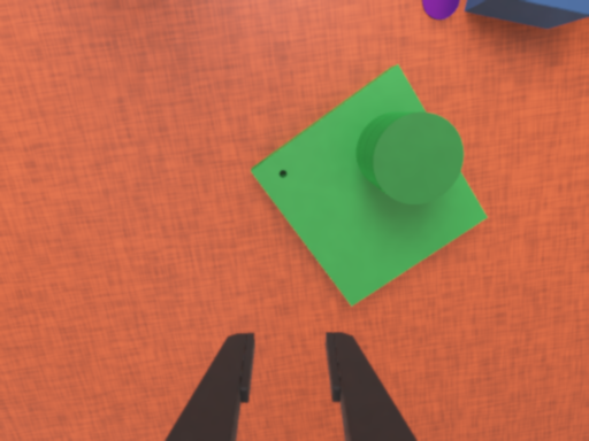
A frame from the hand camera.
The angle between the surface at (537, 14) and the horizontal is 90°.
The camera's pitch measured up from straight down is 16°.
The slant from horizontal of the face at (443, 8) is 0°.
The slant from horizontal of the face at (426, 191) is 0°.
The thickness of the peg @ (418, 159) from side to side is 50 millimetres.
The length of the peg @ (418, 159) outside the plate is 46 millimetres.
